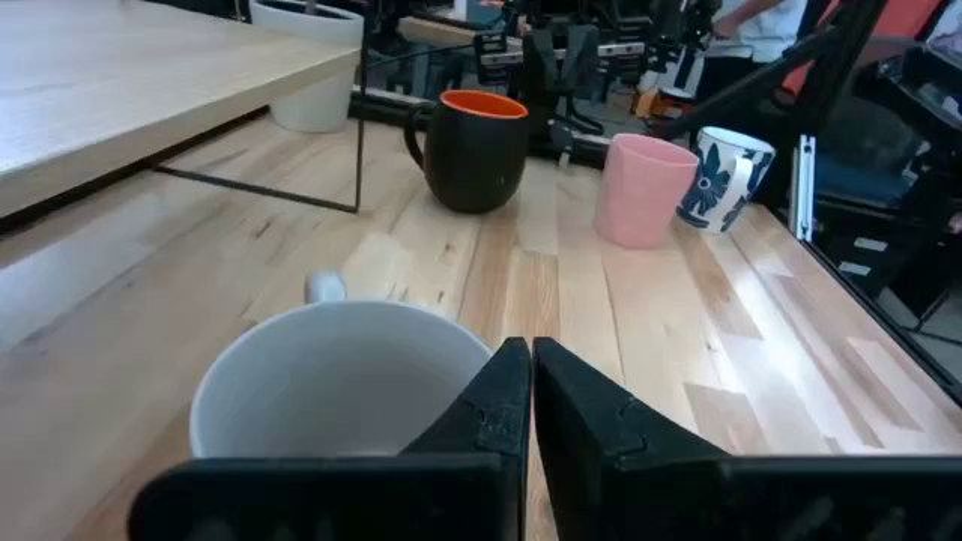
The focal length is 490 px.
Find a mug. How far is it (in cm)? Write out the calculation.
Location: (472, 158)
Endpoints: (466, 90), (466, 212)
Span in pixels = 212 - 90 = 122 px
Real span ≈ 12.9 cm
Distance from the camera = focal length × real span / span in pixels = 490 × 12.9 / 122 = 51.8 cm
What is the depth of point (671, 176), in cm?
50.8
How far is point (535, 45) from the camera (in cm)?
50.4
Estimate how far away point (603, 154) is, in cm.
75.9
